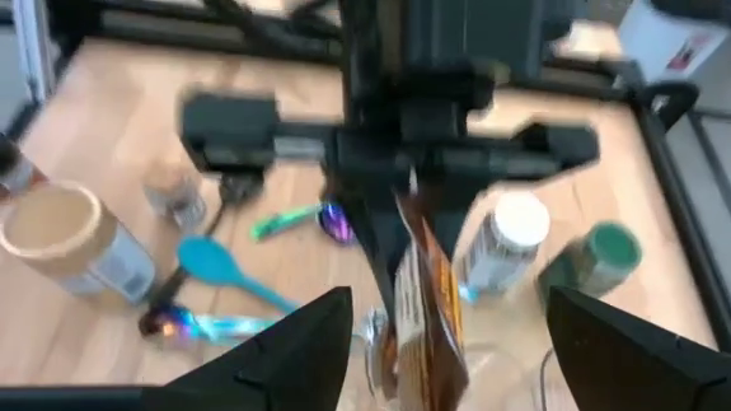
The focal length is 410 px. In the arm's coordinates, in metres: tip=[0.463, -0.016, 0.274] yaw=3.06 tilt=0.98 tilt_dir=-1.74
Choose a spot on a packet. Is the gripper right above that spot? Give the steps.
Packet: at (426, 317)
Spot straight below the gripper: (433, 333)
Error right in the image ≈ -0.002 m
Error up in the image ≈ 0.006 m
Image right, in the arm's axes = (cos(yaw), sin(yaw)) = (cos(3.06), sin(3.06)) = (-0.997, 0.082)
Image up, in the arm's axes = (-sin(yaw), cos(yaw)) = (-0.082, -0.997)
Move = error right · image right + error up · image up = -0.002 · (-0.997, 0.082) + 0.006 · (-0.082, -0.997) = (0.002, -0.006) m
Goal = tip + move = (0.463, -0.016) + (0.002, -0.006) = (0.465, -0.022) m
Length of the move = √(0.002² + (-0.006)²) = 0.006 m
Lined up (within 0.02 m)? 0.006 < 0.02, so yes
